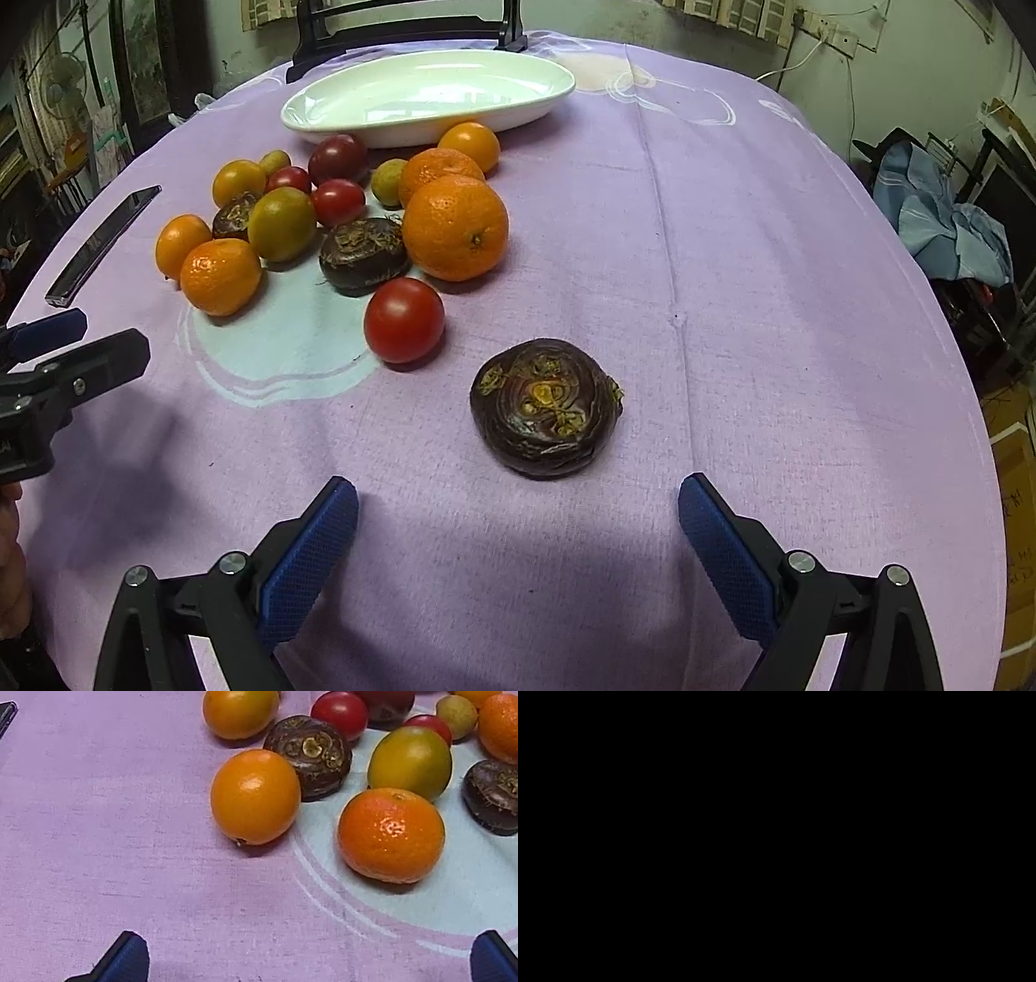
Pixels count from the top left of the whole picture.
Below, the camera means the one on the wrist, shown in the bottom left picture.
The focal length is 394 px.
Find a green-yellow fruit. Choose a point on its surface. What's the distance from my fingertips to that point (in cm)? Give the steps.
Where the fingertips would meet: pixel (307, 928), depth ≈ 13.1 cm
Green-yellow fruit: pixel (411, 763), depth ≈ 16.7 cm
Ahead = object depth - fingertip depth = 16.7 - 13.1 = 3.6 cm
Right of the fingertips ≈ 4.5 cm
Down from the fingertips ≈ -6.3 cm
Straight-line distance = √(ahead² + right² + down²) = √(3.6² + 4.5² + (-6.3)²) = 8.5 cm
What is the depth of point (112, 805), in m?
0.18
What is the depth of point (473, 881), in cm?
16.5
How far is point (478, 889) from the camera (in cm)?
16.3
